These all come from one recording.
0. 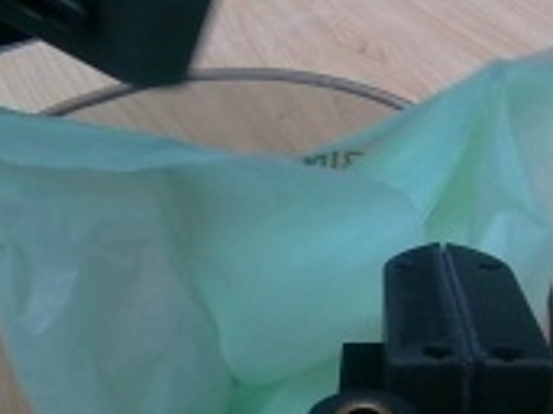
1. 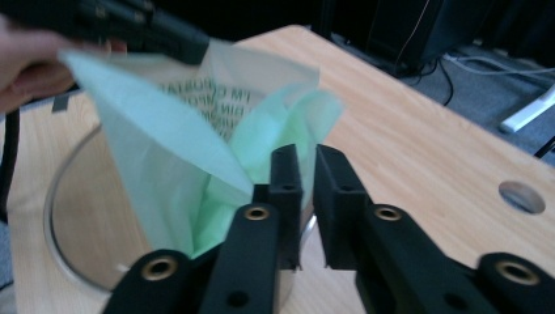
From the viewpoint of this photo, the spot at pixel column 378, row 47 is 1.62 m away.
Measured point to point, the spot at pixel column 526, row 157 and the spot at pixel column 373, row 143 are 0.21 m apart.
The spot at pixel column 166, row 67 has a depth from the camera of 0.20 m.
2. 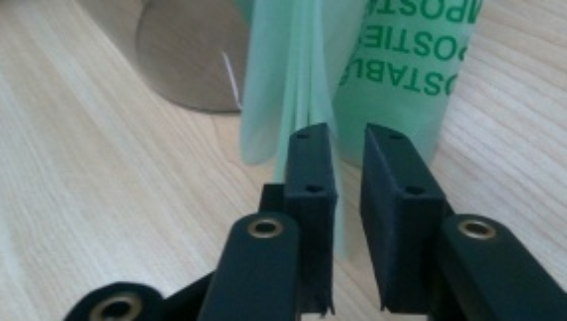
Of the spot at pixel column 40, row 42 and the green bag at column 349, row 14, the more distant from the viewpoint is the spot at pixel column 40, row 42.
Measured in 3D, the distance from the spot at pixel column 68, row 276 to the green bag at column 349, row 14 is 0.15 m.
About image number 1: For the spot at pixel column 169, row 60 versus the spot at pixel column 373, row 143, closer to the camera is the spot at pixel column 169, row 60.
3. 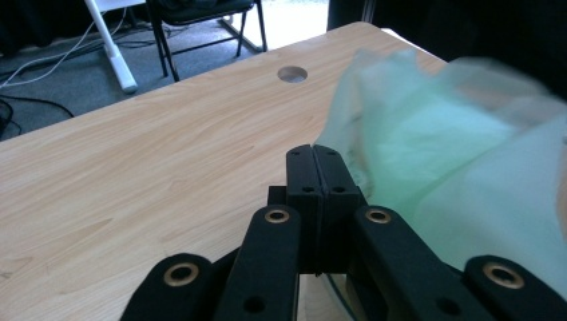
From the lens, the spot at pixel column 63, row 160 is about 0.35 m away.
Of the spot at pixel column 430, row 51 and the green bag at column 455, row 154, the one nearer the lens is the green bag at column 455, row 154.
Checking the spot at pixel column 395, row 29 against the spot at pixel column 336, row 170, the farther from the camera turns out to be the spot at pixel column 395, row 29.
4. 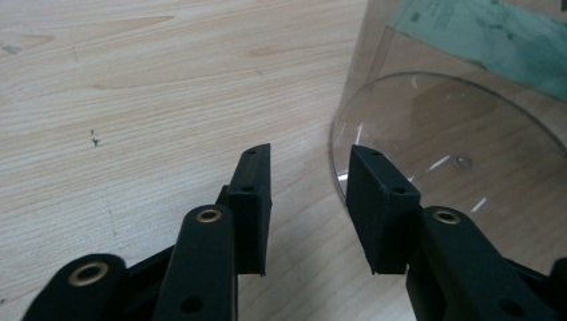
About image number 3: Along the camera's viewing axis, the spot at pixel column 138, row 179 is 0.34 m out.
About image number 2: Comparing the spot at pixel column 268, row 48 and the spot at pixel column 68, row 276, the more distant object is the spot at pixel column 68, row 276.
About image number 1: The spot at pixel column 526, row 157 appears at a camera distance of 0.40 m.
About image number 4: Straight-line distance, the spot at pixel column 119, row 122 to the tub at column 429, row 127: 0.17 m.
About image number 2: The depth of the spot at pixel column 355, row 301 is 0.15 m.
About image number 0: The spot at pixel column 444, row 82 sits 0.48 m from the camera.
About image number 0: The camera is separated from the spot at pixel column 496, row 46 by 0.50 m.
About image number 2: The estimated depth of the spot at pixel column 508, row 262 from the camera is 0.06 m.
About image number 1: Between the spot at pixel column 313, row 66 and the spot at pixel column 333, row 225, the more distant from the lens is the spot at pixel column 313, row 66.
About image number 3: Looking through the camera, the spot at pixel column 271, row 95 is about 0.44 m away.
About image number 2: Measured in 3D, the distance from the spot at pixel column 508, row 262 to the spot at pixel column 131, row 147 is 0.18 m.
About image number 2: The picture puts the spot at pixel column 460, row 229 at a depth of 0.07 m.
